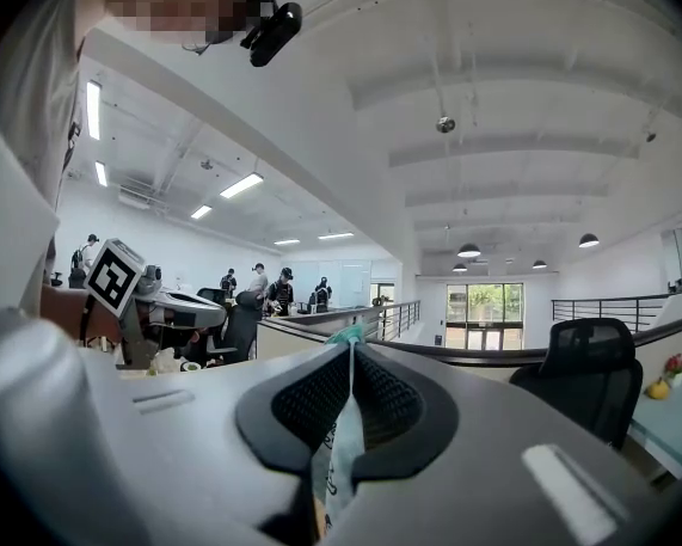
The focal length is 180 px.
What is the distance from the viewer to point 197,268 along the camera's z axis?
5.077 m

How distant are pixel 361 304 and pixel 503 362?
5039 mm

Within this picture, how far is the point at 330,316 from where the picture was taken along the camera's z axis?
1.903m

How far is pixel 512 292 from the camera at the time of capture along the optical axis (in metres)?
5.006

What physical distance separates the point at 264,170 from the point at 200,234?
140.52 inches

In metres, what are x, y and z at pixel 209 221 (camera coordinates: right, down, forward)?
(-4.372, -1.613, 5.184)

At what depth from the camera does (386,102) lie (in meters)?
1.644

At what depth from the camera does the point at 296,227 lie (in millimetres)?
6797

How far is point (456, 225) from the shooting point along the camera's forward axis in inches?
175.91

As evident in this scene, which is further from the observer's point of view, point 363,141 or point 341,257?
point 341,257

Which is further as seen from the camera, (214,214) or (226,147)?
(214,214)

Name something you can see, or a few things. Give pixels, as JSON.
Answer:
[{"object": "white beamed ceiling", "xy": [512, 91]}]

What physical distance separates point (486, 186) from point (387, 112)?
2.814 metres

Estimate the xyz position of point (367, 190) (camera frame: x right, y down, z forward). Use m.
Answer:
(0.358, -1.156, 2.357)

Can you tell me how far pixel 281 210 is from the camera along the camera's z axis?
211.06 inches

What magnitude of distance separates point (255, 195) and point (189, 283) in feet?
11.452

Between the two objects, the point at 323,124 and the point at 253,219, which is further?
the point at 253,219

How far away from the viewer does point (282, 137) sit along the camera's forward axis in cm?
107.9
